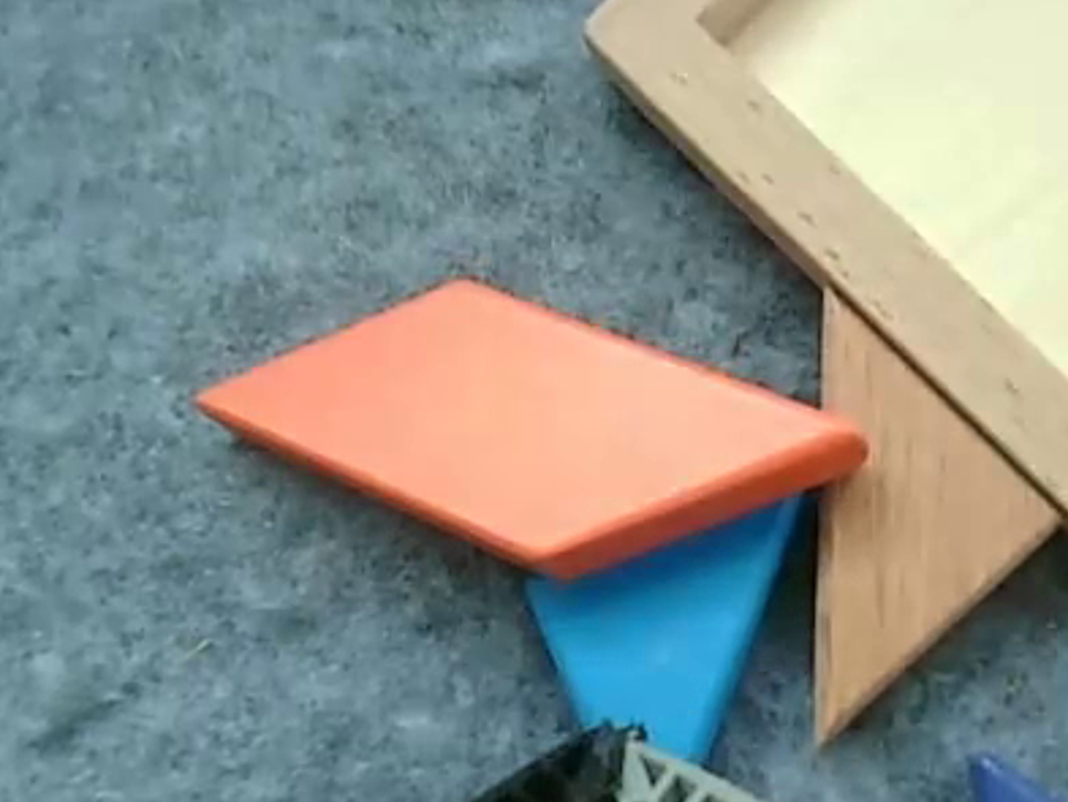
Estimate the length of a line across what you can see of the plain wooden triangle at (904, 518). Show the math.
Real size ≈ 2.2 cm
Edge pixels: (821, 517), (1055, 522)
Size in the image = √((1055 - 821)² + (522 - 517)²) = 234 px
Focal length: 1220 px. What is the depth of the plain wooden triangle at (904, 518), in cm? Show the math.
Depth = focal length × real size / size in the image = 1220 × 2.2 / 234 = 11.5 cm
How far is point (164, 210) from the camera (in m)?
0.145
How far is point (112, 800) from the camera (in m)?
0.141
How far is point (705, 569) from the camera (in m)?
0.125
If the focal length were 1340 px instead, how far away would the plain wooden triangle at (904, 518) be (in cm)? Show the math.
Depth = focal length × real size / size in the image = 1340 × 2.2 / 234 = 12.6 cm
